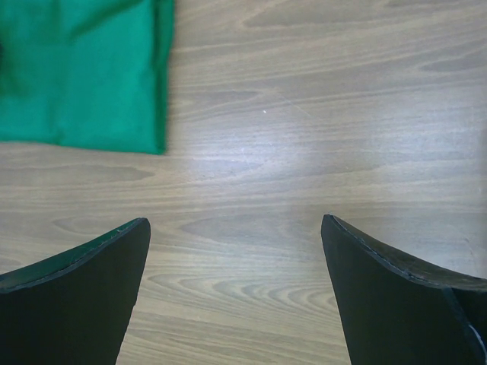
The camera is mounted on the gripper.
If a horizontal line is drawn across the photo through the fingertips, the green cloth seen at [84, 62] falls above it.
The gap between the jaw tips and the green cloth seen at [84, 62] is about 35.7 cm.
